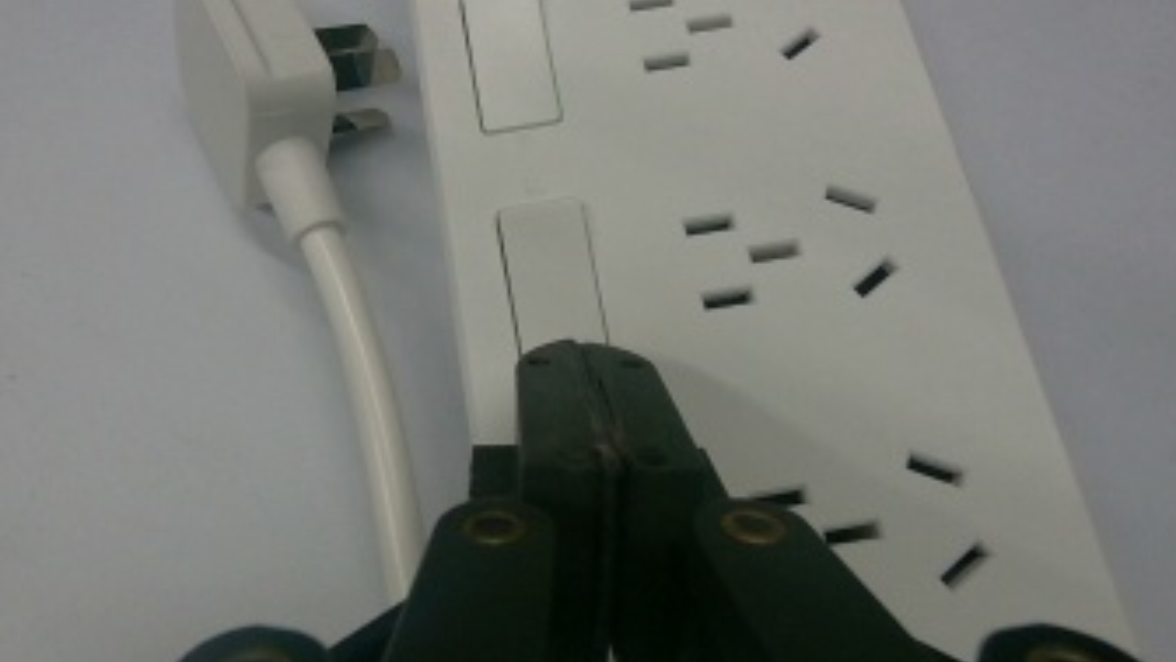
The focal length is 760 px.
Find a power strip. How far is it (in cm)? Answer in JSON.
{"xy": [705, 190], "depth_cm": 12.2}
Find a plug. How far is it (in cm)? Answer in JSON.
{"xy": [267, 68], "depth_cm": 12.3}
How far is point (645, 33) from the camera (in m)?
0.13
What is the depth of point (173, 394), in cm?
14.3
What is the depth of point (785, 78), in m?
0.13
